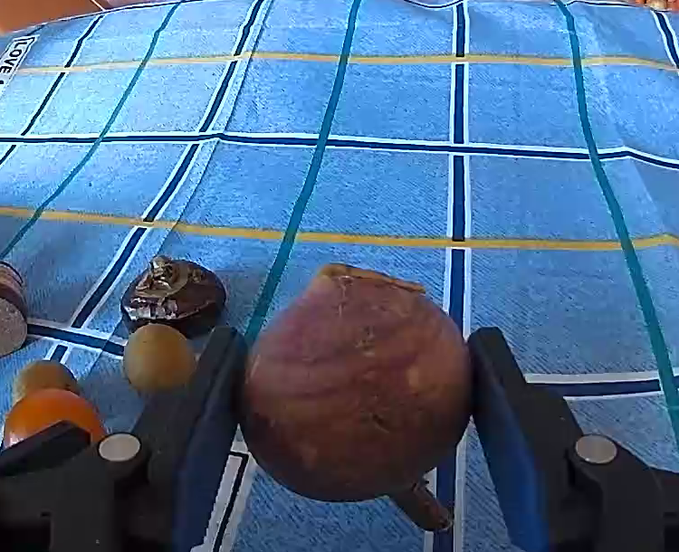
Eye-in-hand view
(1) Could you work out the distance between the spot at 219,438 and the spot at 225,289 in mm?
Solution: 142 mm
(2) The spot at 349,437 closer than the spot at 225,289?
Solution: Yes
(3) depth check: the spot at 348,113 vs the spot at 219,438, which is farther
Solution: The spot at 348,113
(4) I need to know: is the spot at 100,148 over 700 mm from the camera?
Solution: No
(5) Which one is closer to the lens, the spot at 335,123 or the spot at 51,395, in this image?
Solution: The spot at 51,395
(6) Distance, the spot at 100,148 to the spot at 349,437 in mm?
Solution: 304 mm
